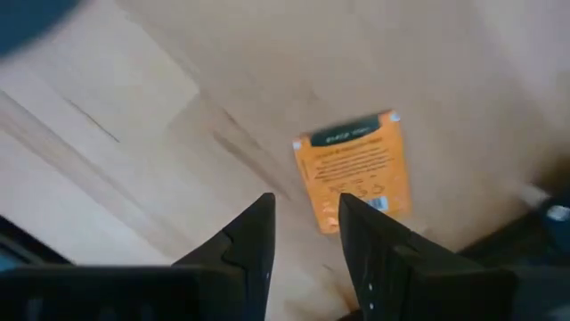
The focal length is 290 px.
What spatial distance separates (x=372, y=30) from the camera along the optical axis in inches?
5.68

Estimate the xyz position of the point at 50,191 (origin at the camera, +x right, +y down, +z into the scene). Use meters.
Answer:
(-0.155, 0.021, 0.189)

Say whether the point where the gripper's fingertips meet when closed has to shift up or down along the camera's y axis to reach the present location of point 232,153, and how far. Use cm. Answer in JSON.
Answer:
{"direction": "up", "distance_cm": 2.2}

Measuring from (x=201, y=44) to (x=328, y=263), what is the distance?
15.8 cm

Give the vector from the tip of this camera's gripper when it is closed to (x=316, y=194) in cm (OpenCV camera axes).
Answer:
(0.9, 0.3, 6.6)

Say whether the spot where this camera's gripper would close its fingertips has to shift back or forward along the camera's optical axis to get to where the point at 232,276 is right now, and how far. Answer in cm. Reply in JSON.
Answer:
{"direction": "back", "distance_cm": 6.2}

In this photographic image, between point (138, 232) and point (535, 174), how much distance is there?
0.25m

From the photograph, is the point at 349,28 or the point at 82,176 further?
the point at 82,176

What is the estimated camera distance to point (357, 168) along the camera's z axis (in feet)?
0.55

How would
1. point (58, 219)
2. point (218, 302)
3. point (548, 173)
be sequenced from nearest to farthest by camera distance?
point (218, 302)
point (548, 173)
point (58, 219)

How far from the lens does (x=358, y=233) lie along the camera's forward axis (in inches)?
3.61

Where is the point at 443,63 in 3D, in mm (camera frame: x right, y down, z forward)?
(82, -49, 148)

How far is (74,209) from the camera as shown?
19.3 cm

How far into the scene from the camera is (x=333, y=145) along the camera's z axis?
6.48 inches

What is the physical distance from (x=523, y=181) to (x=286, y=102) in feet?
0.49

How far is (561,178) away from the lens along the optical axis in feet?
0.55

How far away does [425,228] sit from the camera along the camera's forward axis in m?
0.18

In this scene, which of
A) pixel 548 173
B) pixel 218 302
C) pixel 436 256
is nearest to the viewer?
pixel 218 302

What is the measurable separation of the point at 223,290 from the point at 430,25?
15.5cm

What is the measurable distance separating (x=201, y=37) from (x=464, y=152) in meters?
0.16

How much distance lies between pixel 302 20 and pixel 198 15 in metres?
0.05

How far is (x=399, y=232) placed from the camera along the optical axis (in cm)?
7.3

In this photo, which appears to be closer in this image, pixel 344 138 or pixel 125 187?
pixel 344 138

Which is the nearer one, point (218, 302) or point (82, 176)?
point (218, 302)

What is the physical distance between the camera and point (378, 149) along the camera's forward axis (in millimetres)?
163

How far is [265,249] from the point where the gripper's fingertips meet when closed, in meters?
0.04

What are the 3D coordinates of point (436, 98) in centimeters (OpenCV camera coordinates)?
(8.2, -3.3, 15.5)
